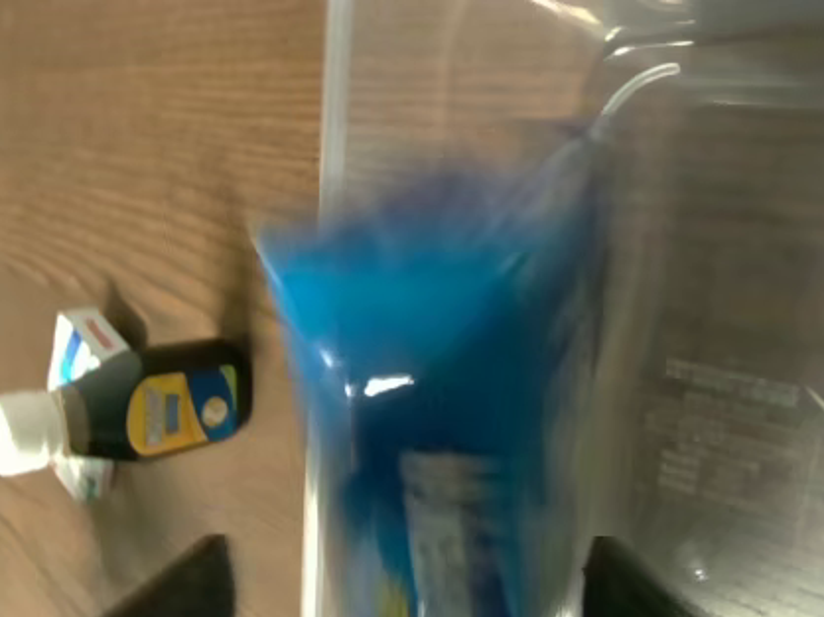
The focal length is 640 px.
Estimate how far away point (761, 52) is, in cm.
16.4
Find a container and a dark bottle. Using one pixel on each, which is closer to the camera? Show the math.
Container: pixel (815, 444), depth ≈ 16.8 cm
Dark bottle: pixel (162, 403), depth ≈ 27.8 cm
Depths: 16.8 < 27.8
Closer: container
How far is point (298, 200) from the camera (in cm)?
27.9
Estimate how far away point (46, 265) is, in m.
0.449
